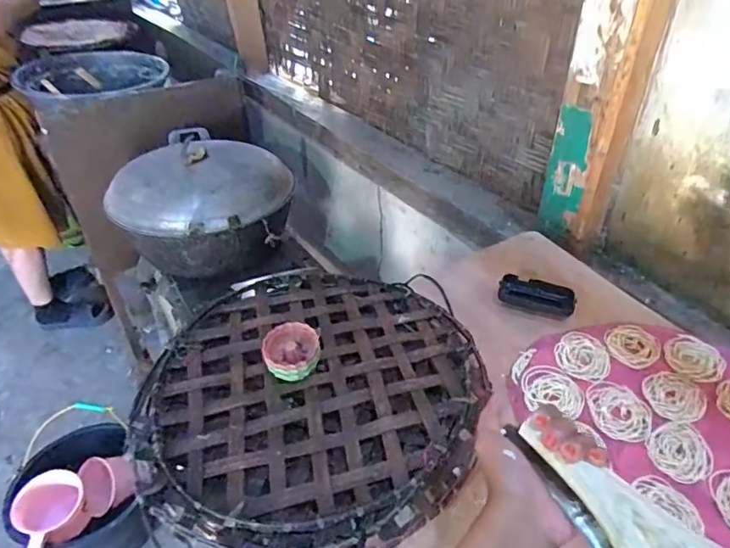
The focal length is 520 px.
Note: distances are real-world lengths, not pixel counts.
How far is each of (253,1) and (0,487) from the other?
1703 millimetres

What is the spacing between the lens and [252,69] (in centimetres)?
186.5

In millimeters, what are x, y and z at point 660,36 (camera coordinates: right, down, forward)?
(426, -342, 714)

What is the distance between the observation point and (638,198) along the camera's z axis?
0.854m

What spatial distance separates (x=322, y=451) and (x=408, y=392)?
0.380ft

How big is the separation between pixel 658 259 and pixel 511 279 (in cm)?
30.4

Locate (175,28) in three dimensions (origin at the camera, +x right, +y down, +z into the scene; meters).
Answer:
(-0.881, -1.149, 2.513)

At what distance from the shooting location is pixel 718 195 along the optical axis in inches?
29.20

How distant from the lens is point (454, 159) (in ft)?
4.162

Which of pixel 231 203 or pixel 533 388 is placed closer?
pixel 533 388

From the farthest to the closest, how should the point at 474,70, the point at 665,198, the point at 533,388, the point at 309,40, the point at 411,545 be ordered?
the point at 309,40
the point at 474,70
the point at 665,198
the point at 533,388
the point at 411,545

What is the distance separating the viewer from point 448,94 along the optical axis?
121.8 cm

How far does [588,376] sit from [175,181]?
41.52 inches

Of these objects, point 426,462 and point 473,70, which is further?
point 473,70

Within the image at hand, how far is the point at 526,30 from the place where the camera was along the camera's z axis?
0.953 meters

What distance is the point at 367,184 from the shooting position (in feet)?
4.635

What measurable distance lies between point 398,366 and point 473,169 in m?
0.742

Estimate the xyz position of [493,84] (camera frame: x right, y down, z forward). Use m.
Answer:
(0.274, -0.405, 1.088)

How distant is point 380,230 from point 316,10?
0.692 meters

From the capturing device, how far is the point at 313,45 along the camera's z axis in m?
1.633

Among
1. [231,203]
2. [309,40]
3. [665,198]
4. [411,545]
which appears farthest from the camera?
[309,40]

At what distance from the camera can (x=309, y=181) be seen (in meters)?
1.696

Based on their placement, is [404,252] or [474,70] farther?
[404,252]
